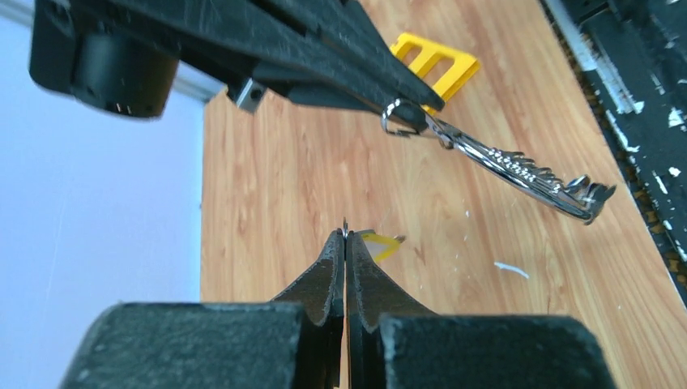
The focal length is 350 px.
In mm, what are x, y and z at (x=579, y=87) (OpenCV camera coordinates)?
(219, -105, 330)

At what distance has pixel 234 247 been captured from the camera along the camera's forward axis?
653 mm

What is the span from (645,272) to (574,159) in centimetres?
10.8

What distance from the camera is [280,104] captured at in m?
0.652

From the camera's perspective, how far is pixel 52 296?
0.548m

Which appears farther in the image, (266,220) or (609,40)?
(266,220)

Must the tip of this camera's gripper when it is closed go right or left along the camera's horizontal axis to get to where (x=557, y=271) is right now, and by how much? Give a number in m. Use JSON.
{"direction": "right", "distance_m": 0.187}

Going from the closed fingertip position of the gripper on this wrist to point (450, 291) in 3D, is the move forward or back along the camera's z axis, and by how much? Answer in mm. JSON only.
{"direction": "forward", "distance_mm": 220}

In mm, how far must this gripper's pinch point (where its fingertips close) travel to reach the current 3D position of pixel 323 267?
48

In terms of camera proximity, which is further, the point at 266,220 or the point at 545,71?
the point at 266,220

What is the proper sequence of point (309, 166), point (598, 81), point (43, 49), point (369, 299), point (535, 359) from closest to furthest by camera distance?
point (535, 359)
point (369, 299)
point (43, 49)
point (598, 81)
point (309, 166)

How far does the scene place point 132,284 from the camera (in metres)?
0.639

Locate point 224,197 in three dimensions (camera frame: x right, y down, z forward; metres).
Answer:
(-0.256, -0.001, 0.716)

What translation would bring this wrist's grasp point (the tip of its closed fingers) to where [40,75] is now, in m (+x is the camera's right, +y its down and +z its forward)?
(-0.158, -0.080, 0.029)

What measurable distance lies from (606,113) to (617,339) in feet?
0.632

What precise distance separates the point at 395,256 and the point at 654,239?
240 millimetres

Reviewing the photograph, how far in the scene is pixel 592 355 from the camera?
1.25 inches

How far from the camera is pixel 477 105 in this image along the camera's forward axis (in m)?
0.393

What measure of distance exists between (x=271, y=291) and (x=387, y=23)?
1.460 ft

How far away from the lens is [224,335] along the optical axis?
32mm

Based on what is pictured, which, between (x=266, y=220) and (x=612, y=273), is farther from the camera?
(x=266, y=220)

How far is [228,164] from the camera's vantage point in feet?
2.398

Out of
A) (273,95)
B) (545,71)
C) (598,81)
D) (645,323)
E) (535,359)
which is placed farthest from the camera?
(273,95)

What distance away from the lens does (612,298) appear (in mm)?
281

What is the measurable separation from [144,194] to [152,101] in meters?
0.601

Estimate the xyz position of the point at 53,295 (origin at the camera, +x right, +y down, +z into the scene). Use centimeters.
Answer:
(-47.0, 15.5, 54.9)

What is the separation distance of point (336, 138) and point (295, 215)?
137 mm
